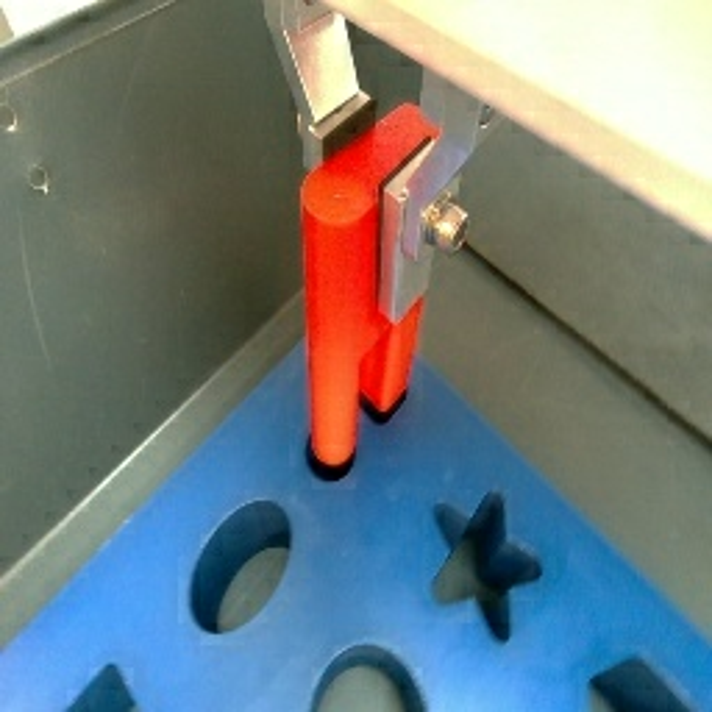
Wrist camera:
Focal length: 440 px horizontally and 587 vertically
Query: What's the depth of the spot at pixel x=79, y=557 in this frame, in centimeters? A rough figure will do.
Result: 22 centimeters
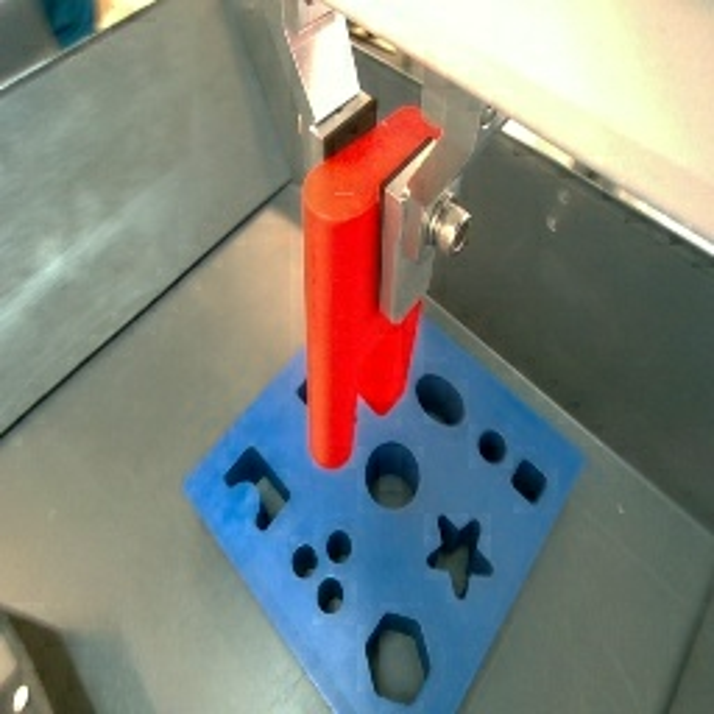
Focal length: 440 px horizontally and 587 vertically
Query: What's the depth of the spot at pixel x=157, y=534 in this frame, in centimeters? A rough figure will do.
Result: 38 centimeters
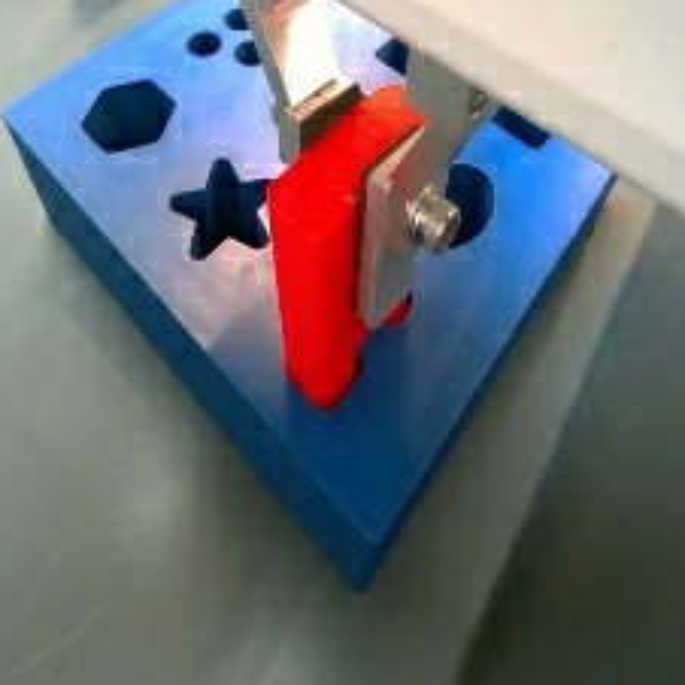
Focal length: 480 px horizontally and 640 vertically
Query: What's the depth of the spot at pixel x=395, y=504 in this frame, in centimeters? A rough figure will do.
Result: 15 centimeters
